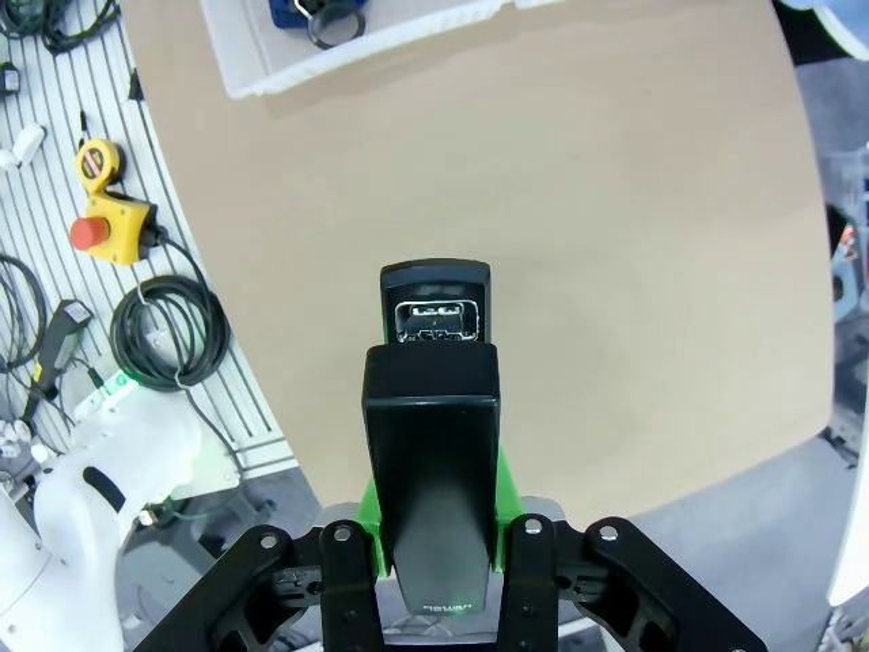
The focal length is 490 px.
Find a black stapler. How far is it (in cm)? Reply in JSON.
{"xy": [436, 448], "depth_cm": 9.6}
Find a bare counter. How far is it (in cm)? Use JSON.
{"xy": [613, 272], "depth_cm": 40.7}
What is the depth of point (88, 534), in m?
0.365
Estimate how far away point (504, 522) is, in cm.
10.9
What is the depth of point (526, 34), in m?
0.344
